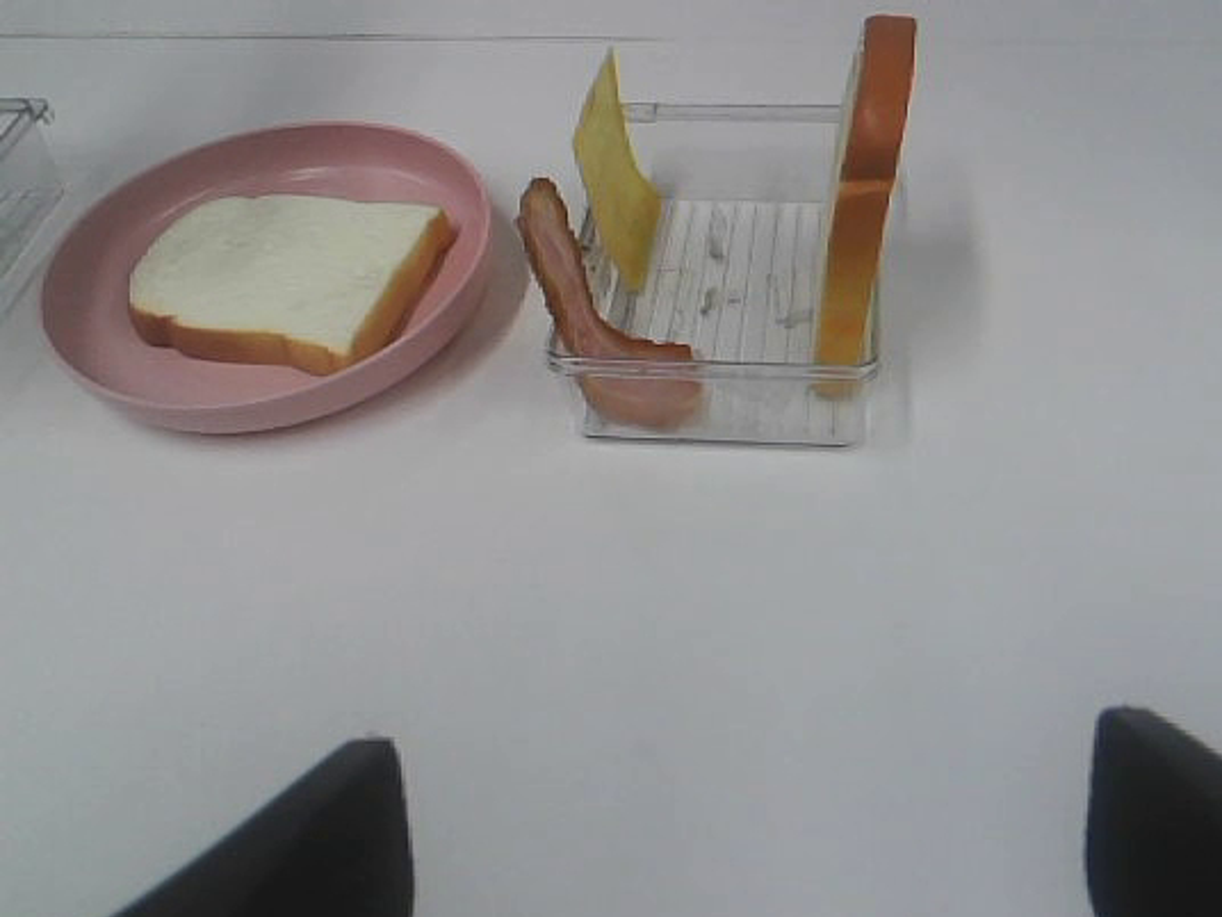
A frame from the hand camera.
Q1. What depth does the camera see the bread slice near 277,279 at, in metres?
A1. About 0.520 metres.

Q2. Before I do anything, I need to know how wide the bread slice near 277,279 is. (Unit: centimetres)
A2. About 13.1 centimetres across.

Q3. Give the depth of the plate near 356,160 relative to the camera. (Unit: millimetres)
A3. That's 600 millimetres.

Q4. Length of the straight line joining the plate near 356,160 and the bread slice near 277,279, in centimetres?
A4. My estimate is 11.2 centimetres.

